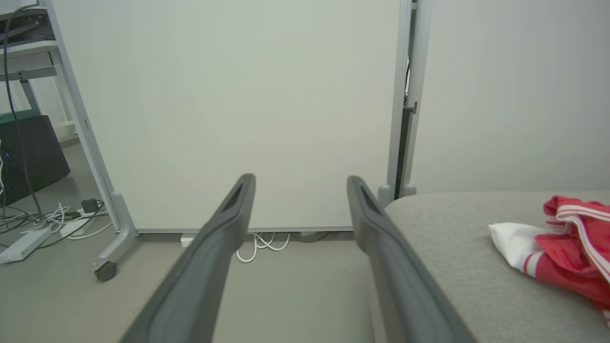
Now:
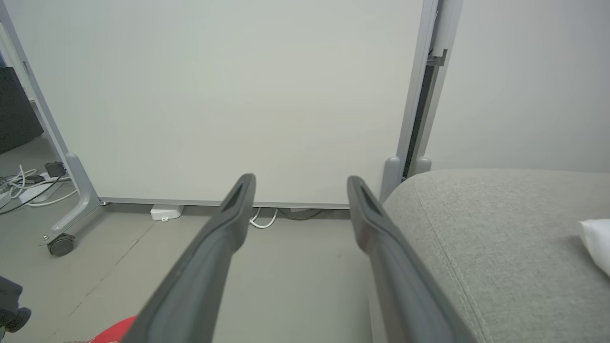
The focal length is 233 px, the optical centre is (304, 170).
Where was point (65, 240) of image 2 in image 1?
[109, 267]
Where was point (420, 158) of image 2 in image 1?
[406, 185]
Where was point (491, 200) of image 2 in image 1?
[443, 215]
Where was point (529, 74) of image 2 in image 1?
[485, 115]
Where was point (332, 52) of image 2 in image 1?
[330, 108]
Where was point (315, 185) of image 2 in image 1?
[321, 211]
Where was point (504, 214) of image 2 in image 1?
[450, 223]
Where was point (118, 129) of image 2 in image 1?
[158, 171]
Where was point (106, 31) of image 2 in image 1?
[156, 97]
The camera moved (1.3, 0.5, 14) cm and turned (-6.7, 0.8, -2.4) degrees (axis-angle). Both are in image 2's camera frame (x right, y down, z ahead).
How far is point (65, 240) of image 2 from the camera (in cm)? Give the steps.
Same point in image 1: (109, 267)
Lens distortion: too large to triangulate
Depth by eye ≈ 63.7 cm
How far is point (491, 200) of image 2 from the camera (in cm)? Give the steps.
Same point in image 1: (443, 215)
Lens distortion: small
Without the rotation = (443, 215) rotated by (6.7, -0.8, 2.4) degrees = (435, 193)
Shift in x = 435 - 491 = -56 px
Pixels from centre = 435 - 304 = 131 px
Depth = (focal length × move right - pixels from centre × move ahead) / shift = (233 × 1.3 - 131 × 14) / (-56) = (302.9 - 1834) / (-56) = -1531.1 / (-56) = 27.3 cm
